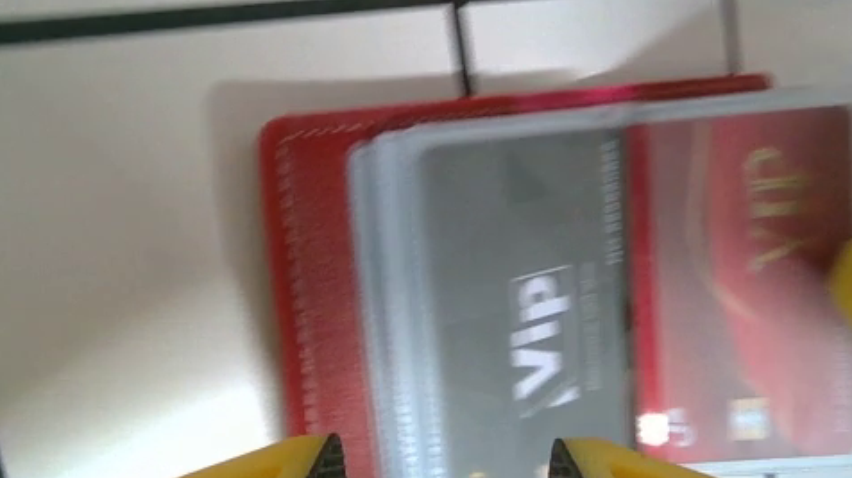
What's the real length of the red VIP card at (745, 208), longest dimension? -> 88 millimetres
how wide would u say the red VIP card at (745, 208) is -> 43 millimetres
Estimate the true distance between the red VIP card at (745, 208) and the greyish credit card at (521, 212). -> 57 millimetres
